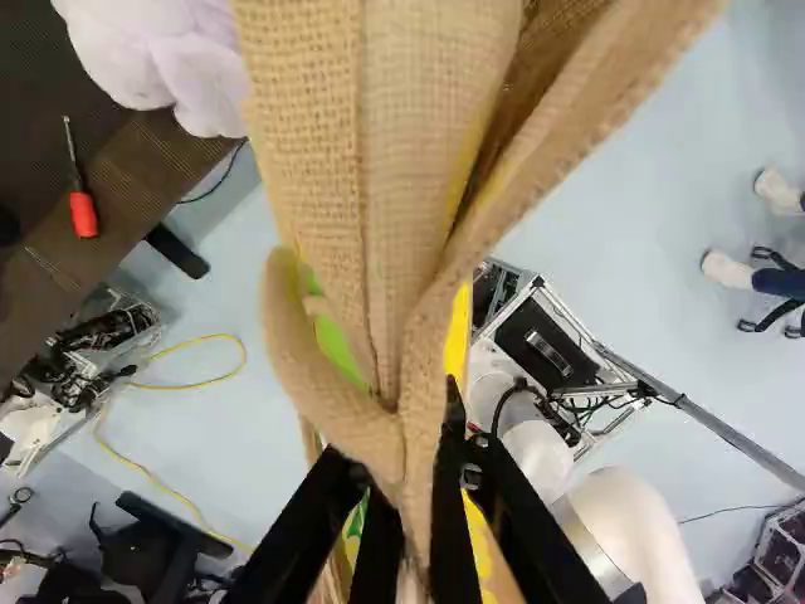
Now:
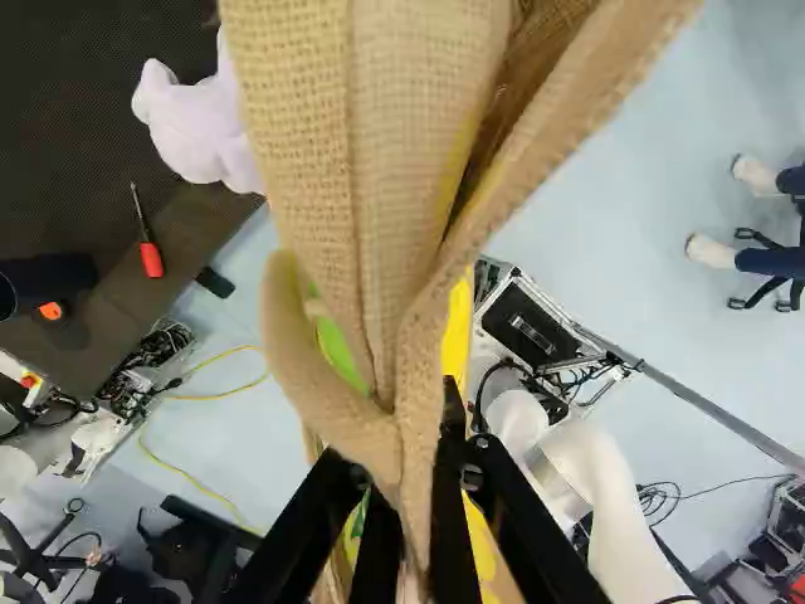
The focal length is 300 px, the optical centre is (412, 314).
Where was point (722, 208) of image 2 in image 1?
[741, 224]
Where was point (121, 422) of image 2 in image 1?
[62, 410]
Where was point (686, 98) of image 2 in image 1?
[713, 104]
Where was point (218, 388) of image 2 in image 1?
[184, 378]
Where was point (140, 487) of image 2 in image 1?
[93, 480]
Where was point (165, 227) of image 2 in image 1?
[102, 173]
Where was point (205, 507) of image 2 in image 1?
[164, 507]
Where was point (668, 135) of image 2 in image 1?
[692, 141]
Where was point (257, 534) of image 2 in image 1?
[219, 538]
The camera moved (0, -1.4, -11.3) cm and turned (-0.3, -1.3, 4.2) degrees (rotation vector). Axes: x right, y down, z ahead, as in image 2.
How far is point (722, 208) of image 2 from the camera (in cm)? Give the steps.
Match in image 1: (741, 224)
Lens distortion: too large to triangulate
Depth by eye ~ 134.0 cm
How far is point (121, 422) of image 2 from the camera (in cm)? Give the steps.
Match in image 1: (62, 410)
Lens distortion: too large to triangulate
Depth by eye ~ 86.0 cm
